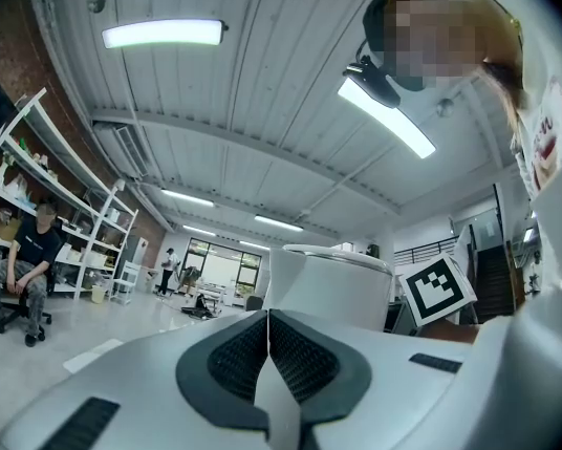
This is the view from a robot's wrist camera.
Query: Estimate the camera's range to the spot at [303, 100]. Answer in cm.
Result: 150.8
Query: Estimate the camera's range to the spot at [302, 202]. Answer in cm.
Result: 346.3
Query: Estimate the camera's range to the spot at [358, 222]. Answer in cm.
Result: 387.8
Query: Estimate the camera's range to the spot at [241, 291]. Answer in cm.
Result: 503.3
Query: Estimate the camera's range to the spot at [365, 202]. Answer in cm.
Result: 307.0
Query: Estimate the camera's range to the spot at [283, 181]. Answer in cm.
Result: 289.8
